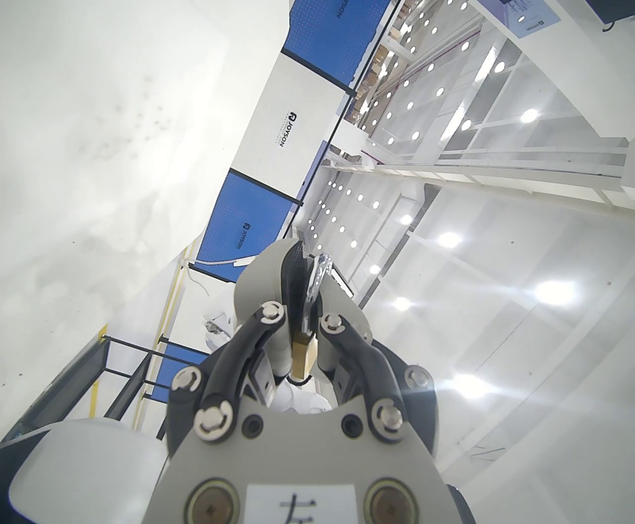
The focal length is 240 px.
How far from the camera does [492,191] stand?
3.999m

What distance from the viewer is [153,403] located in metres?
3.790

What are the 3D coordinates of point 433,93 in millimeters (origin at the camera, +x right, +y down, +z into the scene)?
(2683, -3654, 4917)

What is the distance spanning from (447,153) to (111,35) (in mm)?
5484

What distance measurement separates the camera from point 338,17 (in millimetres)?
2348

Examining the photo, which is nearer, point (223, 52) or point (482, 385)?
point (223, 52)

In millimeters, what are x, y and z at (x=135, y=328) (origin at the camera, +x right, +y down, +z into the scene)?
(-1983, 751, 2643)

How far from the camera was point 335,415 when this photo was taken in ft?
0.204

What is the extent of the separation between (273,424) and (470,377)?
4936mm

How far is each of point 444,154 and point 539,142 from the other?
1.536 metres

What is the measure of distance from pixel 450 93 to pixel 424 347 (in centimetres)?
487.0

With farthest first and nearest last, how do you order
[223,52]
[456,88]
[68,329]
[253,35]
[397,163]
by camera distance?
[397,163] → [456,88] → [253,35] → [223,52] → [68,329]

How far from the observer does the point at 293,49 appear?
2477 millimetres

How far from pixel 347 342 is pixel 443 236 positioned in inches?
205.21

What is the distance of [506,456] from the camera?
10.273 feet

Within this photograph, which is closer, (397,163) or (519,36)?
(519,36)

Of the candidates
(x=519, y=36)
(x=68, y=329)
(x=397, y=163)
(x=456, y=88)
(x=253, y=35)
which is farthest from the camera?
(x=397, y=163)

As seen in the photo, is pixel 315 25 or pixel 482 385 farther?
pixel 482 385

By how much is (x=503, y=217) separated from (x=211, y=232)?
15.326 ft

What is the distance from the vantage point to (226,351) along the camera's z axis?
0.079 meters

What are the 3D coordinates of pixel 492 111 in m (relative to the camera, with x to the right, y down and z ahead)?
(3.120, -2.563, 3.795)

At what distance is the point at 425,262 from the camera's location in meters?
4.741

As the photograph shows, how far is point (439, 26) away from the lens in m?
4.654
